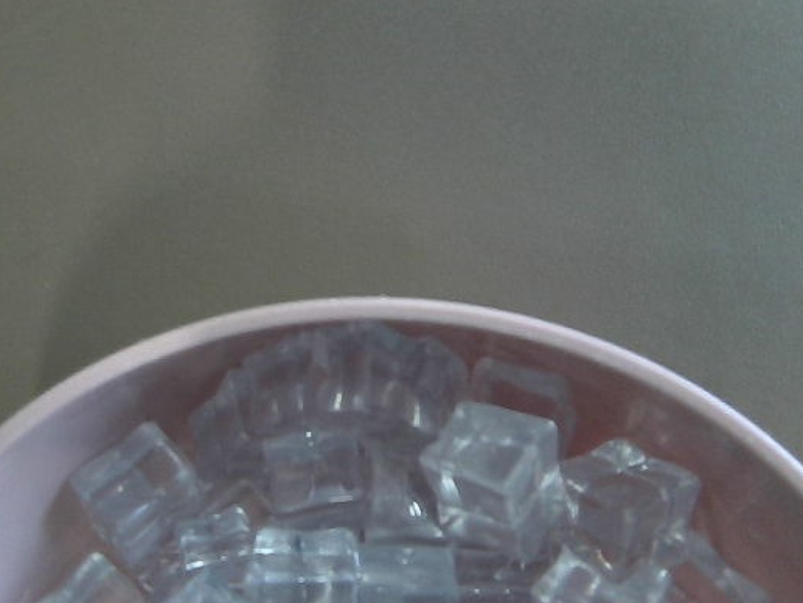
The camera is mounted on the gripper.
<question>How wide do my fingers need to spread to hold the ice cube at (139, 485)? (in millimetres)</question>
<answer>The ice cube at (139, 485) is roughly 27mm across.</answer>
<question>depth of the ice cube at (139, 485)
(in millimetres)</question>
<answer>Along the camera's viewing axis, the ice cube at (139, 485) is 176mm out.</answer>
